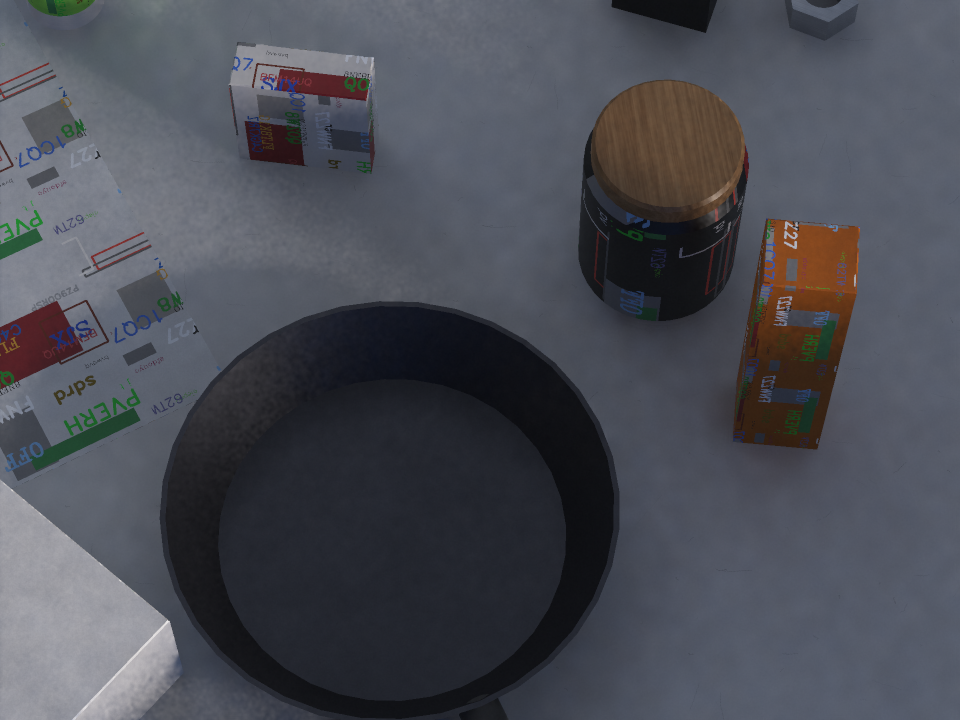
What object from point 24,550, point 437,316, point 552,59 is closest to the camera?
point 24,550

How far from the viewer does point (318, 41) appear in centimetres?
167.8

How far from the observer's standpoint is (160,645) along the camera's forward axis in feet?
4.754

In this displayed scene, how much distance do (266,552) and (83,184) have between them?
0.831 feet

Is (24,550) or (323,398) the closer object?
(24,550)

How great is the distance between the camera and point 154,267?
63.45 inches

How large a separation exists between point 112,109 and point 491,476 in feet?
1.047

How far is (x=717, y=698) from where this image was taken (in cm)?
149.9

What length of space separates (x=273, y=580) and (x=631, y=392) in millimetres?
223

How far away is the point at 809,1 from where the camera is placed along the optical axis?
5.543 ft

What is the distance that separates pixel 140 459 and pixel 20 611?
148 millimetres

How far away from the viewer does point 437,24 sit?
1.683 m

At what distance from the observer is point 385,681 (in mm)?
1500

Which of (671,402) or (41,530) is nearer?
(41,530)

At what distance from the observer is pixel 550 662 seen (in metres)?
1.461

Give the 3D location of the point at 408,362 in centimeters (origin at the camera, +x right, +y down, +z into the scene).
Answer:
(-3.9, 0.1, 157.0)

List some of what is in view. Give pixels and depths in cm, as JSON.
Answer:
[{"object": "pan", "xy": [390, 513], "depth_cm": 154.1}, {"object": "box", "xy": [795, 332], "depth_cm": 144.0}]

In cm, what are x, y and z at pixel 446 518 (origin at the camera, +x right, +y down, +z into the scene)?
(-1.8, 8.5, 154.0)
